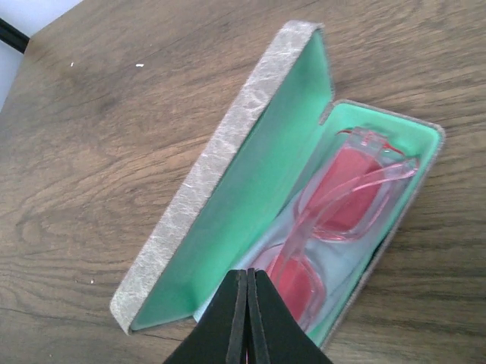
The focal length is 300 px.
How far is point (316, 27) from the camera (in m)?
0.128
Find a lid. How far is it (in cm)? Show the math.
Position in the image: (237, 187)
Edges: (150, 326), (324, 48)
Apparent size = sqrt((324 - 150)**2 + (326 - 48)**2) = 328 px
Real size ~ 15.6 cm
Distance from the camera = focal length * real size / apparent size = 300 * 15.6 / 328 = 14.3 cm
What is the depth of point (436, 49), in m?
0.182
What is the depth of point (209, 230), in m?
0.139
